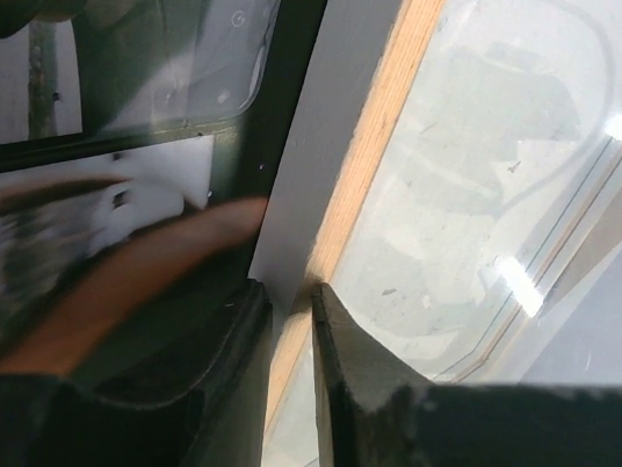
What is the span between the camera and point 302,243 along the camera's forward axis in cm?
14.1

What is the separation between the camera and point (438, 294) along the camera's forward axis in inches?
11.81

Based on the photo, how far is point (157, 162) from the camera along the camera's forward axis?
110 mm

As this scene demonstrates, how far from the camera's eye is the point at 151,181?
113 millimetres

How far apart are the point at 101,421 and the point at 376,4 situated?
100 millimetres

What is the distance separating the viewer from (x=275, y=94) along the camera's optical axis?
12.2 centimetres

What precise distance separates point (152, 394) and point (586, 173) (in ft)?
1.24

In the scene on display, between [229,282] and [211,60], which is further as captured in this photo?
[229,282]

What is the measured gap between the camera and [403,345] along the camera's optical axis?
1.024ft

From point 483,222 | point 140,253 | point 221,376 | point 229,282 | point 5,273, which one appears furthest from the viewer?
point 483,222

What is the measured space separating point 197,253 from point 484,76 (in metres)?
0.12

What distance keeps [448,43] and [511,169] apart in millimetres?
124

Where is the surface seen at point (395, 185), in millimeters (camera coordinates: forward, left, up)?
(188, -31, 18)

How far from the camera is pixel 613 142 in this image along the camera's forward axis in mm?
361

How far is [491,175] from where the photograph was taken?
9.77 inches

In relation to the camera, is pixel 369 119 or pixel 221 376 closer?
pixel 221 376

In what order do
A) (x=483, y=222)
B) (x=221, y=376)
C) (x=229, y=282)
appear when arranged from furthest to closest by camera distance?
(x=483, y=222)
(x=229, y=282)
(x=221, y=376)

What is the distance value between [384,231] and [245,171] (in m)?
0.09

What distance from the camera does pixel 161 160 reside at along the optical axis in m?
0.11

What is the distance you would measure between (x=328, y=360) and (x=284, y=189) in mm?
64

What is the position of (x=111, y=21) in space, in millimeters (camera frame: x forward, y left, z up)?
(86, 35, 37)

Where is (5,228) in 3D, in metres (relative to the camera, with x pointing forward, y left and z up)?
(0.095, 0.059, 0.001)

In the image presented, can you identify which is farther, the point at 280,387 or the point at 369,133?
the point at 280,387
